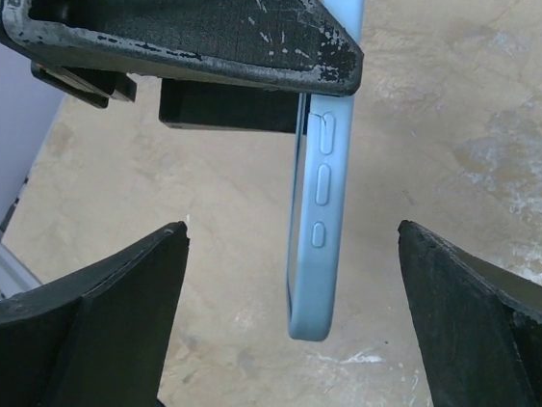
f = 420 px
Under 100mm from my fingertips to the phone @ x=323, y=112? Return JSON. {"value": true}
